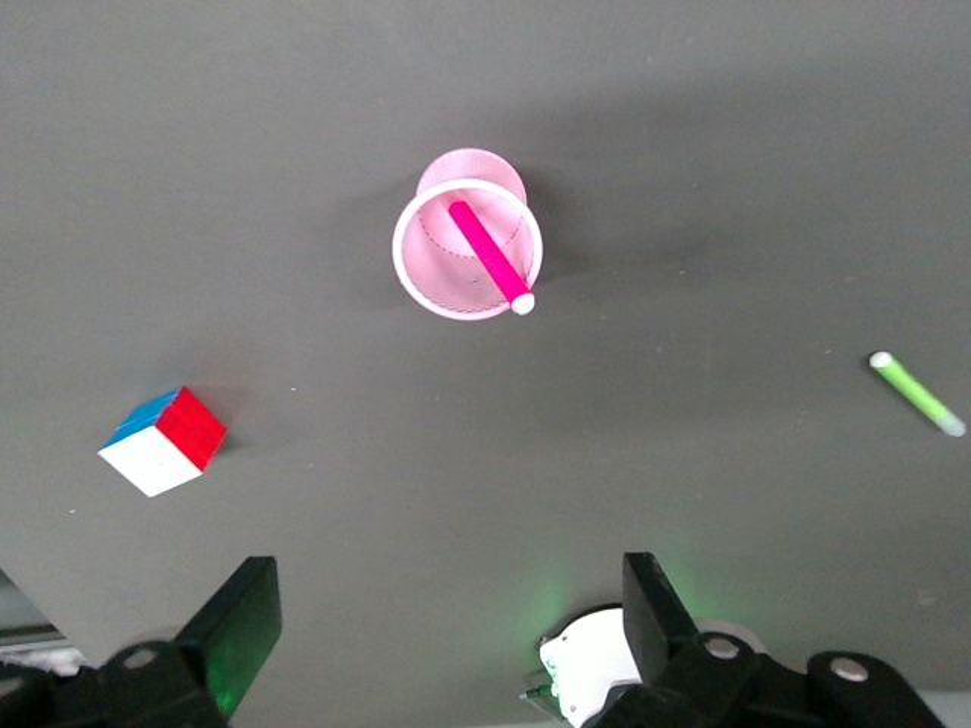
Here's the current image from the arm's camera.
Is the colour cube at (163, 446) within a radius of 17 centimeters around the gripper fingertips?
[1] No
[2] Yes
[1]
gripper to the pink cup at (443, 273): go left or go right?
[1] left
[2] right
[1]
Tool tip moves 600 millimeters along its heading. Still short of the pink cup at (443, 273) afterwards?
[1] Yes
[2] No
[2]
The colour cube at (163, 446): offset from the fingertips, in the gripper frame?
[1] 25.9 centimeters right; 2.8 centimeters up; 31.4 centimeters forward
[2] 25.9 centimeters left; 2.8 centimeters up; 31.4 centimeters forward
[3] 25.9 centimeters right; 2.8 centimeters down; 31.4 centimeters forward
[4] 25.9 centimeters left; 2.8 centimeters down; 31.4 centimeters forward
[4]
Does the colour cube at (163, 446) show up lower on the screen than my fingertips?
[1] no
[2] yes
[1]
